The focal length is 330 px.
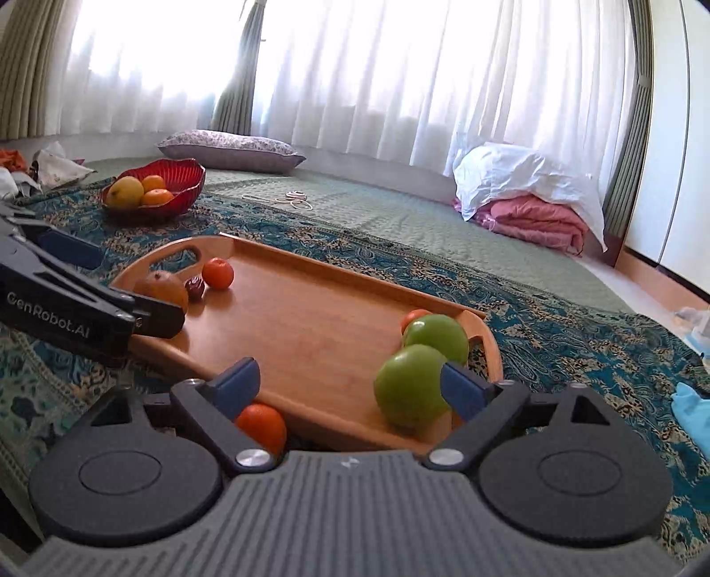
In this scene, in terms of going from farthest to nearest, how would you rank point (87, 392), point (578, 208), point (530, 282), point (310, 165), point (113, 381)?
point (310, 165)
point (578, 208)
point (530, 282)
point (113, 381)
point (87, 392)

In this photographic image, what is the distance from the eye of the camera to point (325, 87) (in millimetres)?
1595

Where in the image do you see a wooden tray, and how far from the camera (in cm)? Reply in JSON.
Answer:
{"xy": [301, 320], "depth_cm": 32.6}

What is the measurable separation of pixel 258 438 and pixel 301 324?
157 mm

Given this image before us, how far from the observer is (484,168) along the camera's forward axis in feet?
4.293

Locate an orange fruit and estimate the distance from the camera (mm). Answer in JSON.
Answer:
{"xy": [262, 426], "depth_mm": 175}

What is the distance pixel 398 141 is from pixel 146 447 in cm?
177.6

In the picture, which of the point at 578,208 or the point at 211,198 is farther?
the point at 578,208

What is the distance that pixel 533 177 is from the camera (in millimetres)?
1216

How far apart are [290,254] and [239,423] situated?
28.9 centimetres

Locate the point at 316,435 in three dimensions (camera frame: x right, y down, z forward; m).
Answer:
(-0.022, 0.096, 0.192)

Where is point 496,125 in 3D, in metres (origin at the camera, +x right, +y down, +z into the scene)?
(0.745, -0.818, 1.460)

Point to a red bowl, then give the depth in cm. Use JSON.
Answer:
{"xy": [182, 175], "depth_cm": 62.9}

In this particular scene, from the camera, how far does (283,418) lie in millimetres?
194

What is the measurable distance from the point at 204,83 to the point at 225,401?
1909 mm

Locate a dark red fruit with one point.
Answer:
(194, 287)

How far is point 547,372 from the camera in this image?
33.3 centimetres

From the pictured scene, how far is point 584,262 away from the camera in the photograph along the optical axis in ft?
3.854

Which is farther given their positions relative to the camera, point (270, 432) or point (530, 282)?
point (530, 282)

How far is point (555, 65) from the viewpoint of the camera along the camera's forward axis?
4.051 feet

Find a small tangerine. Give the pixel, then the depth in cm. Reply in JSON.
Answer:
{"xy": [218, 273], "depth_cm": 33.0}

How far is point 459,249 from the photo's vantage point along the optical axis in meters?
0.799
